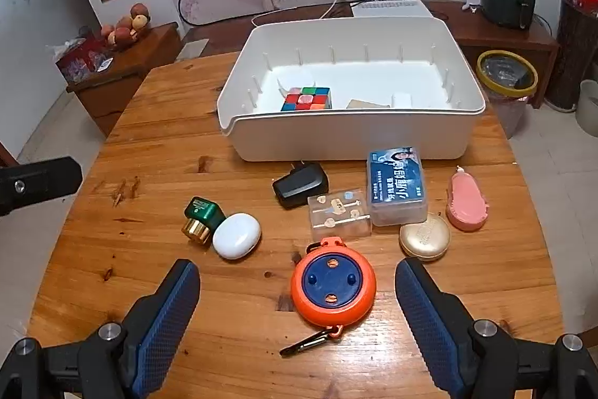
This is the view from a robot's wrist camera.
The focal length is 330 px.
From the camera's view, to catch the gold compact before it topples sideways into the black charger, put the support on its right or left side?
Left
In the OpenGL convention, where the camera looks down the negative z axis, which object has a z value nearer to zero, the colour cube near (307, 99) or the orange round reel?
The orange round reel
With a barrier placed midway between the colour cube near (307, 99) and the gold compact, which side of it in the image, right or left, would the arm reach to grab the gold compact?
Right
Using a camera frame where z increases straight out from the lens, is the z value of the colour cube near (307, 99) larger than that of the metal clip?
Yes
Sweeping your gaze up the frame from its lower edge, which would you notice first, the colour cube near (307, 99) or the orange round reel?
The orange round reel
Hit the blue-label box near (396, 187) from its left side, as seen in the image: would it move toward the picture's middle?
No
